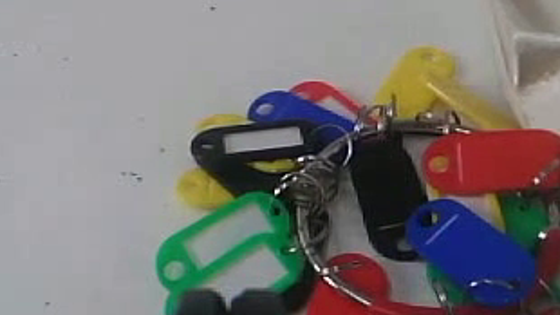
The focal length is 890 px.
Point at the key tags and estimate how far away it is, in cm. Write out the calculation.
Location: (416, 232)
Opposite edges: (418, 211), (525, 297)
Span in pixels = √((525 − 418)² + (297 − 211)²) = 137 px
Physical span ≈ 4.4 cm
Distance = focal length × physical span / span in pixels = 890 × 4.4 / 137 = 28.6 cm
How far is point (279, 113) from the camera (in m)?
0.336
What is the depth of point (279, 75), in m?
0.362
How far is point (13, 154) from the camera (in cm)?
34.1
